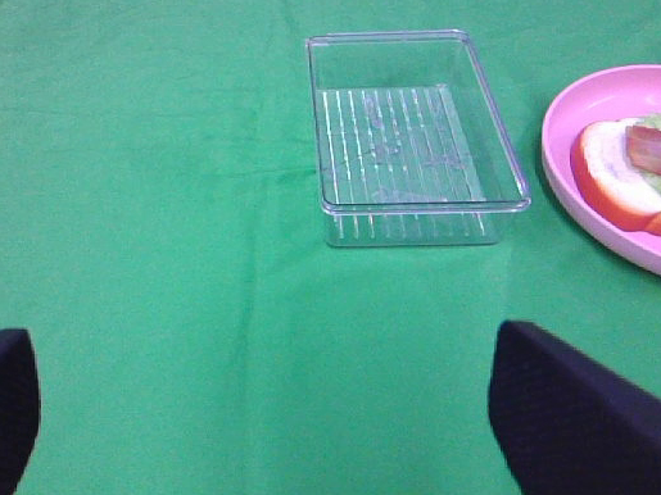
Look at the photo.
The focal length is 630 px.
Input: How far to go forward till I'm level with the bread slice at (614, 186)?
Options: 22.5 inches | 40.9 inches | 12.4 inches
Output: 12.4 inches
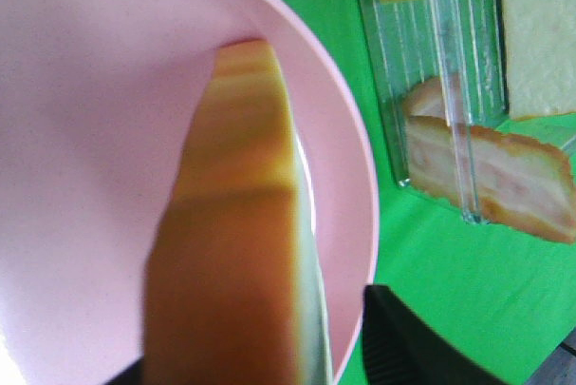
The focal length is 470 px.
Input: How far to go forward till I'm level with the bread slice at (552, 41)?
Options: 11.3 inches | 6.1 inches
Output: 6.1 inches
